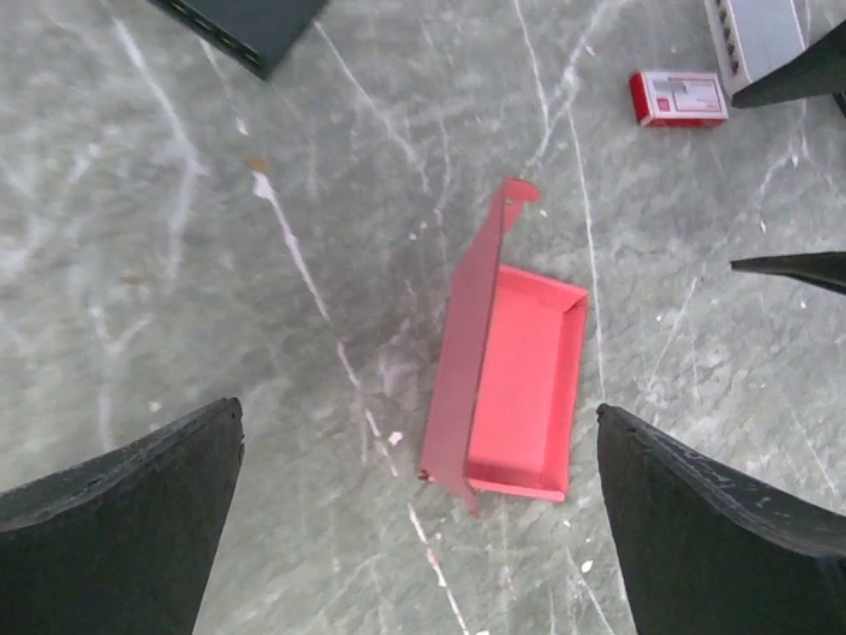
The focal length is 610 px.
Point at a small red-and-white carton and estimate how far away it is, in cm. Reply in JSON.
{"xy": [675, 98], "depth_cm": 44.3}
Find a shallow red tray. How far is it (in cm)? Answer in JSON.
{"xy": [504, 395], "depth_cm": 37.3}
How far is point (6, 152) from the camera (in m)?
0.314
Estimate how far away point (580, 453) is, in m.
0.384
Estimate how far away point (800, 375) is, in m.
0.451
